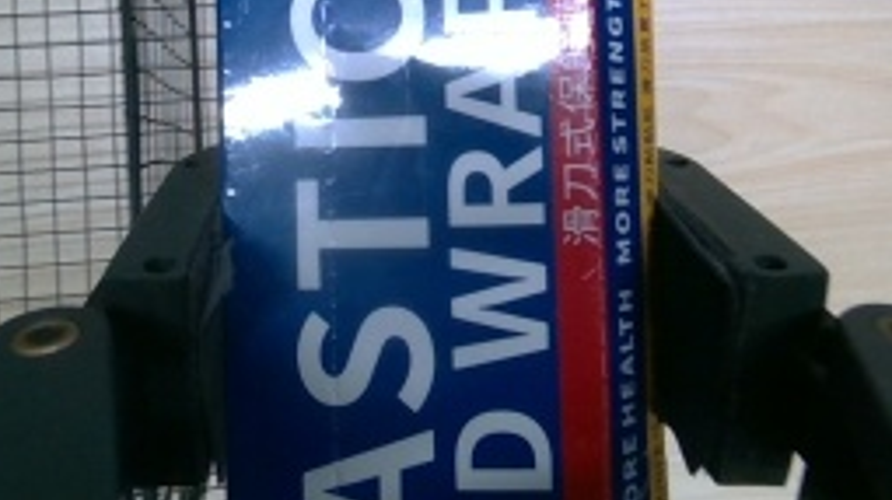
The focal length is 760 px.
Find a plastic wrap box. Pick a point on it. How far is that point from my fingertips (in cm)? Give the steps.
Where the fingertips would meet: at (418, 201), depth ≈ 11.4 cm
Plastic wrap box: at (425, 166), depth ≈ 8.2 cm
Ahead = object depth − fingertip depth = 8.2 − 11.4 = -3.2 cm
Right of the fingertips ≈ -0.2 cm
Down from the fingertips ≈ -0.6 cm
Distance = √(ahead² + right² + down²) = √((-3.2)² + (-0.2)² + (-0.6)²) = 3.3 cm
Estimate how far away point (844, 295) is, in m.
0.374
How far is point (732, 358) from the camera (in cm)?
7.2
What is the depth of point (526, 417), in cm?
8.0
